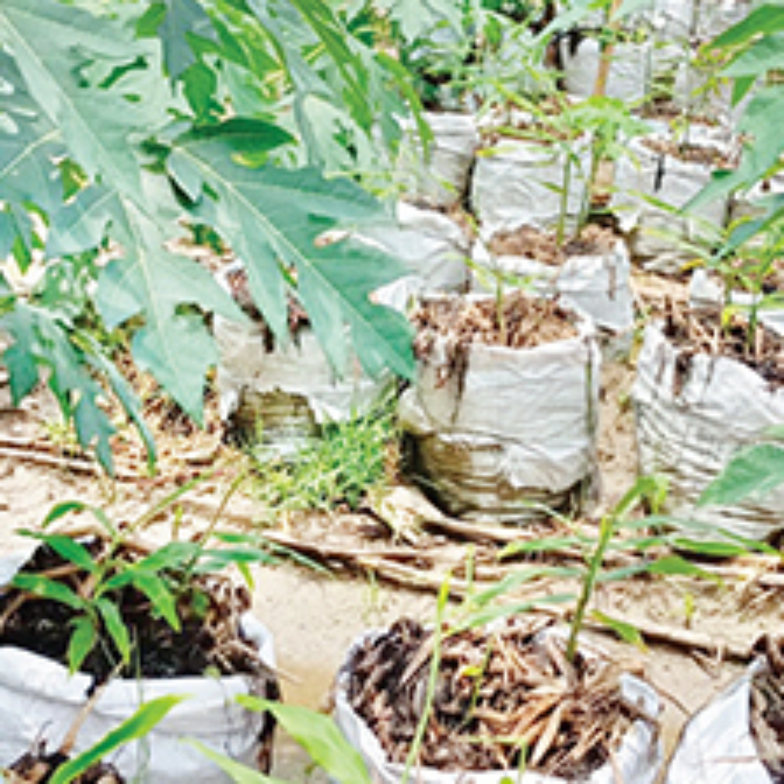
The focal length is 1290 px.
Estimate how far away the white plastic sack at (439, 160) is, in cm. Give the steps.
Edges: (439, 111), (440, 210)
True size ≈ 29.4 cm
Apparent size = √((440 − 439)² + (210 − 111)²) = 99 px
Depth = focal length × true size / apparent size = 1290 × 29.4 / 99 = 383.1 cm
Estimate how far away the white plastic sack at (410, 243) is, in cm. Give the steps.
Edges: (393, 207), (469, 285)
True size ≈ 26.1 cm
Apparent size = √((469 − 393)² + (285 − 207)²) = 109 px
Depth = focal length × true size / apparent size = 1290 × 26.1 / 109 = 308.9 cm
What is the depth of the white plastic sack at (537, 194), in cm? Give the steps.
Edges: (470, 188), (588, 188)
True size ≈ 34.7 cm
Apparent size = 588 − 470 = 118 px
Depth = focal length × true size / apparent size = 1290 × 34.7 / 118 = 379.3 cm
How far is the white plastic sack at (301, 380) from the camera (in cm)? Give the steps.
Edges: (215, 388), (389, 388)
True size ≈ 37.1 cm
Apparent size = 389 − 215 = 174 px
Depth = focal length × true size / apparent size = 1290 × 37.1 / 174 = 275.1 cm
